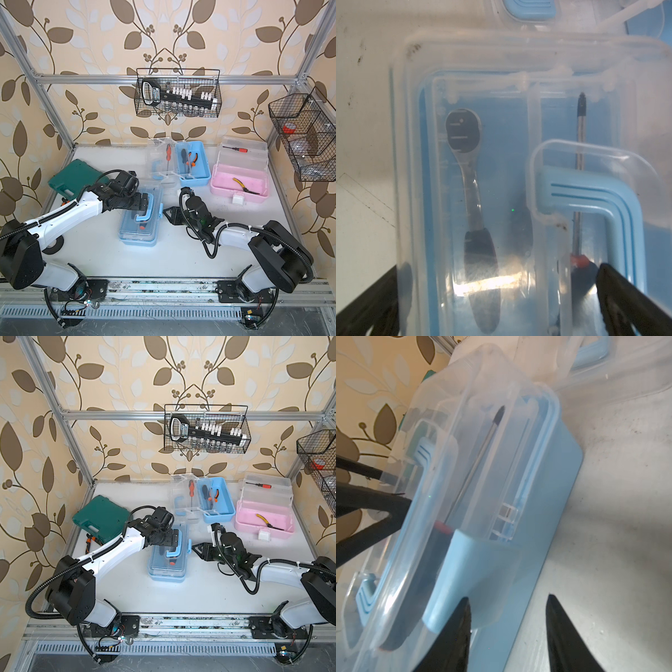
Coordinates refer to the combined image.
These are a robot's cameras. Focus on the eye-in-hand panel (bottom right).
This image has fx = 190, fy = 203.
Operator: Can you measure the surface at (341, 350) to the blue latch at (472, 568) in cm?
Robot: The real-world distance between the surface at (341, 350) and the blue latch at (472, 568) is approximately 67.9 centimeters.
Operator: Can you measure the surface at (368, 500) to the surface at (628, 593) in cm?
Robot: The real-world distance between the surface at (368, 500) and the surface at (628, 593) is approximately 18.8 centimeters.
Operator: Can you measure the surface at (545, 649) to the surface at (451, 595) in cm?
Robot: The real-world distance between the surface at (545, 649) and the surface at (451, 595) is approximately 11.9 centimeters.
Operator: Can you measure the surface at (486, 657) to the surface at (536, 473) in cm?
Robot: The real-world distance between the surface at (486, 657) and the surface at (536, 473) is approximately 14.7 centimeters.
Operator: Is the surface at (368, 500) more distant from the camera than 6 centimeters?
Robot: Yes
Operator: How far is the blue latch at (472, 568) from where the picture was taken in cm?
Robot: Along the camera's viewing axis, the blue latch at (472, 568) is 9.1 centimeters out.
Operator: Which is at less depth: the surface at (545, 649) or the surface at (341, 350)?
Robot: Between the surface at (545, 649) and the surface at (341, 350), the one closer to the camera is the surface at (545, 649).
